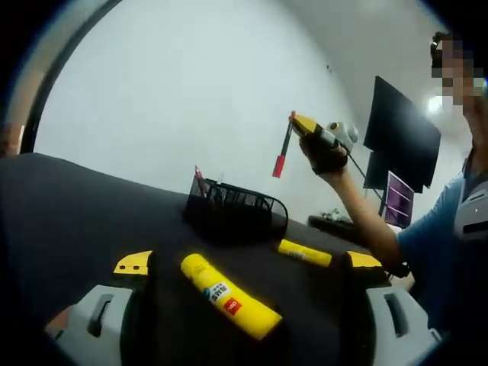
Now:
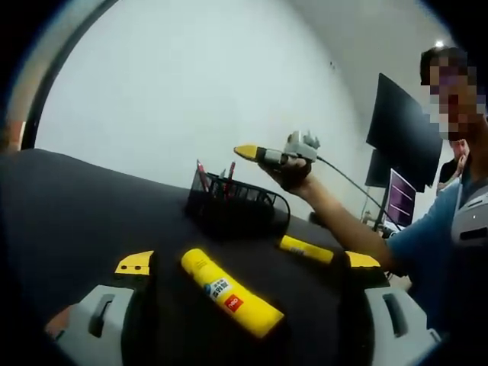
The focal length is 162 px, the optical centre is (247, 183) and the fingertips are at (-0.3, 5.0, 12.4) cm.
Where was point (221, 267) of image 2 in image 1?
[220, 271]
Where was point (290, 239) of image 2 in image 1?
[288, 243]
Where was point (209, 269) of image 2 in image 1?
[208, 273]
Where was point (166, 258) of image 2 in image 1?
[165, 258]
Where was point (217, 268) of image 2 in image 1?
[216, 273]
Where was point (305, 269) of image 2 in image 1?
[304, 272]
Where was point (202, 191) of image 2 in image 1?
[200, 197]
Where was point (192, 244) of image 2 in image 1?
[191, 248]
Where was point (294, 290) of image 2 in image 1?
[292, 294]
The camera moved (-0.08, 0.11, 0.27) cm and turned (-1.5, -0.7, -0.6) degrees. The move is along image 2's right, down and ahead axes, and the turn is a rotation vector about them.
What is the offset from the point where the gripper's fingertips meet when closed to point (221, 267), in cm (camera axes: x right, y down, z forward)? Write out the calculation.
In image 1: (220, 271)
Lens distortion: too large to triangulate
Depth ~ 18.0 cm
Right of the camera ~ -3.2 cm
Down from the camera ~ 10.3 cm
Offset = (right, down, depth) - fingertips = (-3.2, 10.3, 18.0) - (-0.3, 5.0, 12.4) = (-2.9, 5.3, 5.6) cm
Between the fingers? no
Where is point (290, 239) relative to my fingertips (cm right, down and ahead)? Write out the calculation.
In image 1: (288, 243)
Lens distortion: small
With the camera's turn undone = (288, 243) rotated by (1.5, 0.7, 0.6) degrees = (289, 239)
Disparity in x = 289 - 290 = -1 px, too small to triangulate
Depth ~ 30.4 cm
Right of the camera ~ 8.5 cm
Down from the camera ~ 11.1 cm
Offset = (right, down, depth) - fingertips = (8.5, 11.1, 30.4) - (-0.3, 5.0, 12.4) = (8.8, 6.1, 18.0) cm
Between the fingers? no
